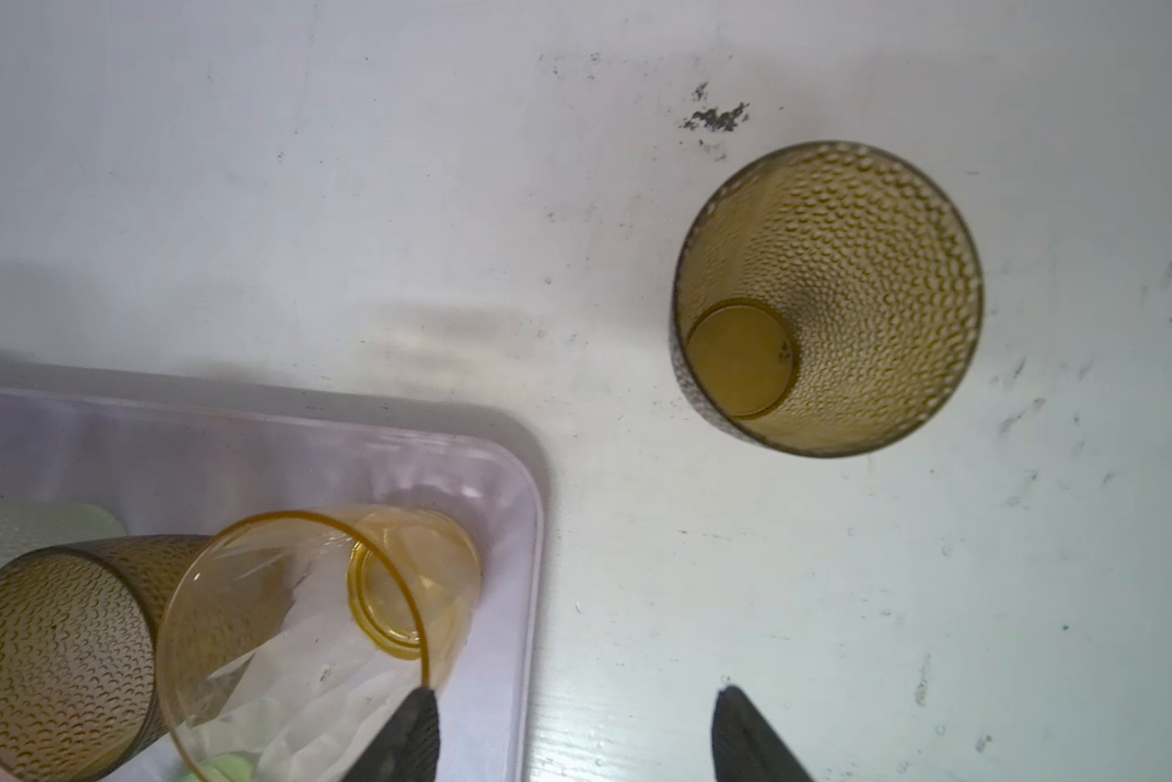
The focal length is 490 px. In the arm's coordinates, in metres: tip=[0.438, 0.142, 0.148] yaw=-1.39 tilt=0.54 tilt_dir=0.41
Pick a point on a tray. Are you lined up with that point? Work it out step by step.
Tray: pixel (485, 486)
Where the gripper would land: (609, 565)
Gap right in the picture ~ -0.057 m
Gap up in the picture ~ 0.033 m
Picture right, in the arm's axes = (cos(yaw), sin(yaw)) = (cos(-1.39), sin(-1.39)) = (0.180, -0.984)
Picture up, in the arm's axes = (-sin(yaw), cos(yaw)) = (0.984, 0.180)
Move = gap right * picture right + gap up * picture up = -0.057 * (0.180, -0.984) + 0.033 * (0.984, 0.180) = (0.022, 0.062) m
New position = tip + move = (0.438, 0.142) + (0.022, 0.062) = (0.460, 0.204) m
Length of the move = sqrt(0.022**2 + 0.062**2) = 0.066 m
Lined up (within 0.02 m)? 0.066 >= 0.02, so no
